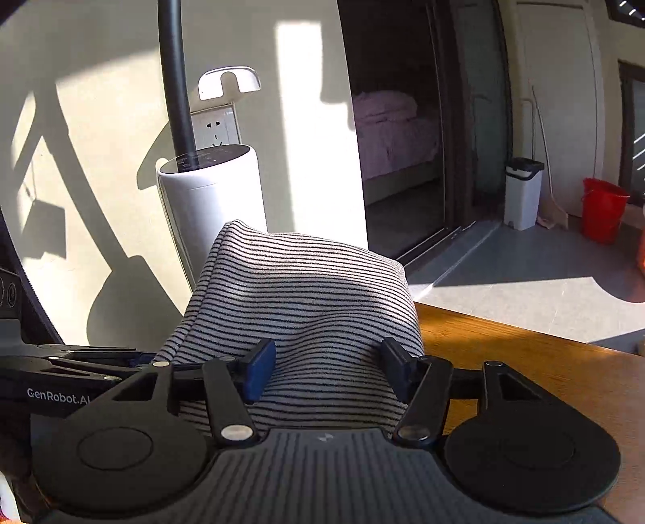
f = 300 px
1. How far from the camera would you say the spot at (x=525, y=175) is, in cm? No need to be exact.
approximately 124 cm
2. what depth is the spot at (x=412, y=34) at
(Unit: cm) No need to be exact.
approximately 126 cm
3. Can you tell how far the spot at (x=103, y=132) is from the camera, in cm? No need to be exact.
approximately 33 cm
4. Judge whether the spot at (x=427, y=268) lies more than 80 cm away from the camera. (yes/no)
yes
